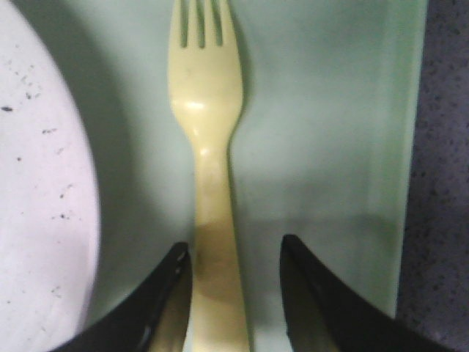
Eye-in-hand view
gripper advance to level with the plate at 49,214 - 1.7 cm
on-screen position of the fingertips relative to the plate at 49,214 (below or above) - below
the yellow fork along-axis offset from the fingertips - 2.9 cm
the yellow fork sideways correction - 1.3 cm to the left
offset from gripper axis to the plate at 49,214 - 6.8 cm to the left and 1.0 cm up
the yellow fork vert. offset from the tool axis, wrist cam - 5.7 cm up
